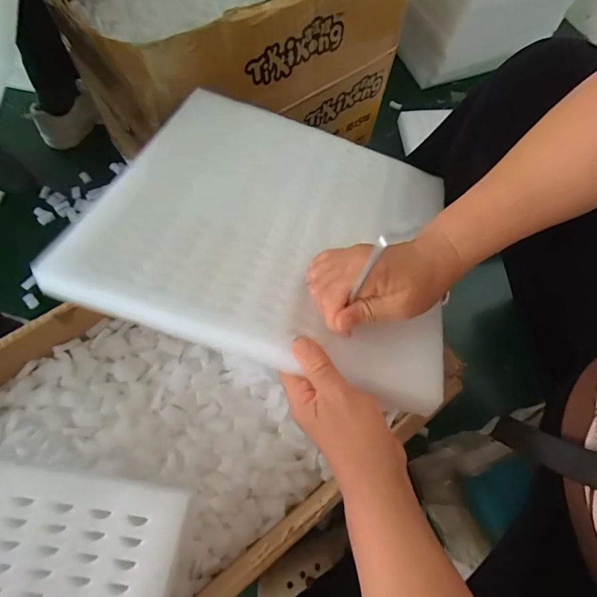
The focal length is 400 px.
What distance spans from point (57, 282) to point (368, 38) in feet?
2.029

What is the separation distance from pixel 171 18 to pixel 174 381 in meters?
0.493

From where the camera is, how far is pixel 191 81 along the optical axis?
0.514m

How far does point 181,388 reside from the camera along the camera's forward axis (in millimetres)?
432

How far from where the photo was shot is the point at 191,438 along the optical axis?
41.0cm

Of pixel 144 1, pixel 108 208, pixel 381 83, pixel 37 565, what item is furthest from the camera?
pixel 381 83

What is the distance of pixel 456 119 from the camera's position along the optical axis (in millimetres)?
472

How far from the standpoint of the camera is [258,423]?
0.412m

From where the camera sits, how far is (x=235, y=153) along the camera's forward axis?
0.459 meters

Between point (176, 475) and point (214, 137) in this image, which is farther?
point (214, 137)

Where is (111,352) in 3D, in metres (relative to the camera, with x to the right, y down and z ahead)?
(-0.213, 0.062, 0.452)

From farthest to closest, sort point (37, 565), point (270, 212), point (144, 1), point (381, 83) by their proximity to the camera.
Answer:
1. point (381, 83)
2. point (144, 1)
3. point (270, 212)
4. point (37, 565)

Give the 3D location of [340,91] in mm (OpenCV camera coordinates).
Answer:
(76, -370, 708)

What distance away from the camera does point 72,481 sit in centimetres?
31.6

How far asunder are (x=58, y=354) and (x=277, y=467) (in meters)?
0.265

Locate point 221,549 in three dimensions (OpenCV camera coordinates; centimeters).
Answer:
(-7.5, 24.3, 38.5)

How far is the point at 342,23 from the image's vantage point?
1.970 ft

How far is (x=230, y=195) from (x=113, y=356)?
0.225 metres

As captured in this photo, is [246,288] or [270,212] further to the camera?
[270,212]

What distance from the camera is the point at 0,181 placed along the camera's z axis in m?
0.834

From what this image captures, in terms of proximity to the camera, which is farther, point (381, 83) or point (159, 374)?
point (381, 83)

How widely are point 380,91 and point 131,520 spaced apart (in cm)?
80.3

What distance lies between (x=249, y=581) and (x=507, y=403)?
79.9cm
